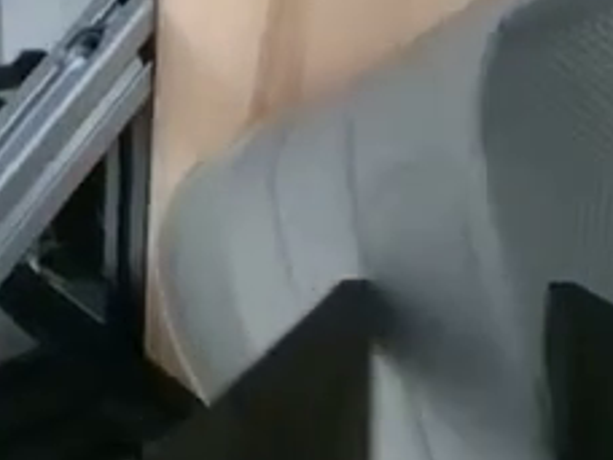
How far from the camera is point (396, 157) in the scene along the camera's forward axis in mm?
106

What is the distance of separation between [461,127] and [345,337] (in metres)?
0.026

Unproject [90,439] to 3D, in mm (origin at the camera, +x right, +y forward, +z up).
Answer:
(-53, 228, -51)

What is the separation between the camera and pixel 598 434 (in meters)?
0.085

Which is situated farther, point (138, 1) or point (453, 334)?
point (138, 1)

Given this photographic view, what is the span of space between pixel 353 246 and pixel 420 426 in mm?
24

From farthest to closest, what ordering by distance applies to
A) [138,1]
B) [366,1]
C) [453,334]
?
1. [138,1]
2. [366,1]
3. [453,334]

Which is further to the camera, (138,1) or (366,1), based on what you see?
(138,1)

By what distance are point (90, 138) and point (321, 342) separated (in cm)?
13.8

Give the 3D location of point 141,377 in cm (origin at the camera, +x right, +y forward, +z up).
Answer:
(-4.3, 24.3, -3.9)

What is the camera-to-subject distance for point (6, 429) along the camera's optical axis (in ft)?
0.729

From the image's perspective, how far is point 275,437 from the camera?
6.9 centimetres

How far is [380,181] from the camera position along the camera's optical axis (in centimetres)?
10.9

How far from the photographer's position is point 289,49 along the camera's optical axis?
0.194 metres

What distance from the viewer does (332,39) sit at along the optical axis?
0.184 meters

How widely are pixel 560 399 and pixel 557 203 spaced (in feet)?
0.096

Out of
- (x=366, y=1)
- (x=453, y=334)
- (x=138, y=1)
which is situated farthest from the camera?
(x=138, y=1)

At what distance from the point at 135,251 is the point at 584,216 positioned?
15.5cm

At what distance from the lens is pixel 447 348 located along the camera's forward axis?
10.2cm

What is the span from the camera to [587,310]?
94 mm

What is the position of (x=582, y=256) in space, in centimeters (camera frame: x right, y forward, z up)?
(3.7, 11.4, -0.4)
